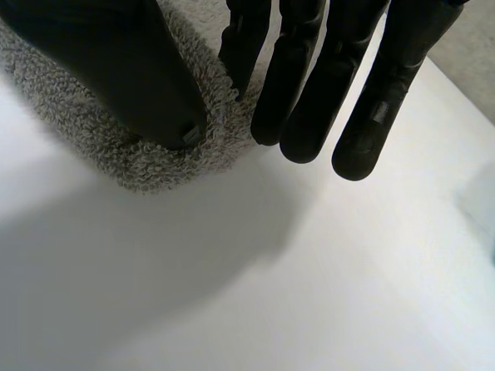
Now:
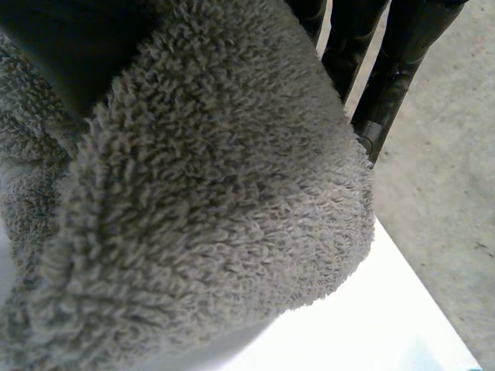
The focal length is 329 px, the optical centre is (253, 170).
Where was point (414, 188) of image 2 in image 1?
[486, 38]
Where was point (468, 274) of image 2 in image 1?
out of view
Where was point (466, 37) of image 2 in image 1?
out of view
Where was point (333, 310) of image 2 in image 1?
[420, 142]
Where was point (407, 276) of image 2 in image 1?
[481, 123]
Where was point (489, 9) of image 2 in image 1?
out of view
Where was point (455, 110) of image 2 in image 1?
out of view
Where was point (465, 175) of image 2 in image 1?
out of view
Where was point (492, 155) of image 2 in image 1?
out of view
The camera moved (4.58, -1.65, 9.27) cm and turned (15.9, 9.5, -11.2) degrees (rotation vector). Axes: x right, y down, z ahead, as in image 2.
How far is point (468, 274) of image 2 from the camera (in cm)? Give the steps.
Same point in image 1: out of view, so can't triangulate
Depth: about 51.0 cm
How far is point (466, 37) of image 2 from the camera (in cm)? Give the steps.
Same point in image 1: out of view, so can't triangulate
Depth: about 51.3 cm
